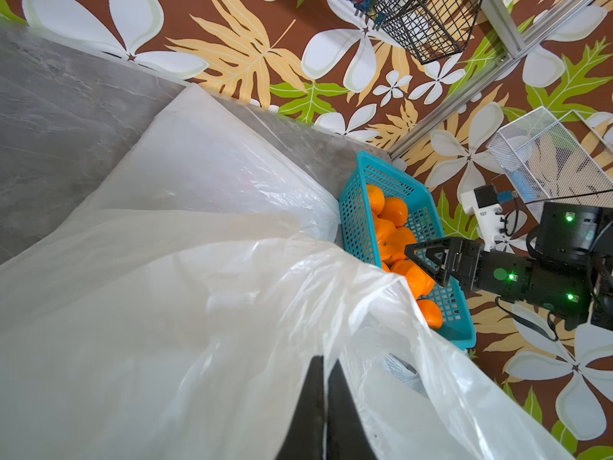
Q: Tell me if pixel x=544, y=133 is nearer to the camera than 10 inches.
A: No.
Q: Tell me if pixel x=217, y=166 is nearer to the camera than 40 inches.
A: Yes.
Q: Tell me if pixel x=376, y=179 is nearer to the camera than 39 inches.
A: Yes.
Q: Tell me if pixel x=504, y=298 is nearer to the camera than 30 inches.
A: Yes.
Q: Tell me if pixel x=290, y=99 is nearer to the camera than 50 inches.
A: Yes.
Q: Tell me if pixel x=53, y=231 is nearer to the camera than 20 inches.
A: Yes.
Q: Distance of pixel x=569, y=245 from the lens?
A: Pixel x=569, y=245 sits about 10.7 inches away.
